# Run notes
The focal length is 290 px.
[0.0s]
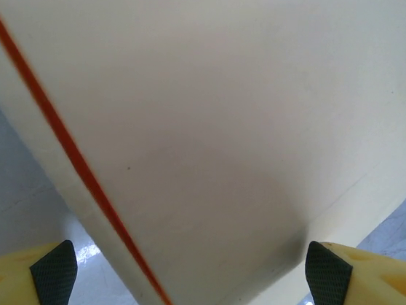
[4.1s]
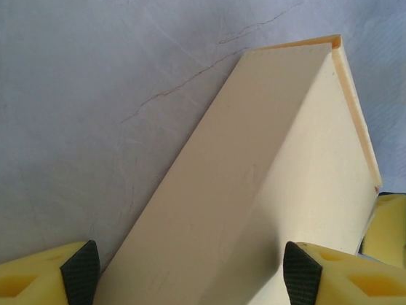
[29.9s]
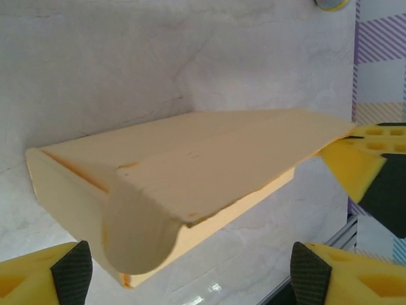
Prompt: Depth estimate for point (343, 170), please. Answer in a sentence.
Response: The camera is separated from point (343, 170) by 0.185 m.

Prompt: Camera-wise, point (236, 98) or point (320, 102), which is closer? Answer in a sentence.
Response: Of point (236, 98) and point (320, 102), the camera is closer to point (236, 98).

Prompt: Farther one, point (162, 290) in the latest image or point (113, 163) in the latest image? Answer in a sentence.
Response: Of the two, point (162, 290) in the latest image and point (113, 163) in the latest image, the farther is point (162, 290) in the latest image.

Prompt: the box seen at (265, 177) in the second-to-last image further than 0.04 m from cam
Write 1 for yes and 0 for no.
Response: 1

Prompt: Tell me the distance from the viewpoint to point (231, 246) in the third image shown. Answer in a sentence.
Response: From the lens, point (231, 246) in the third image shown is about 0.341 m away.

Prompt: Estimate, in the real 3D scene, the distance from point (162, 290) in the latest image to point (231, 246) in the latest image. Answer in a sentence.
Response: The actual distance between point (162, 290) in the latest image and point (231, 246) in the latest image is close to 0.105 m.

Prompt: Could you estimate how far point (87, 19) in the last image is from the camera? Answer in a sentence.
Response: The photo places point (87, 19) in the last image at a depth of 0.193 m.

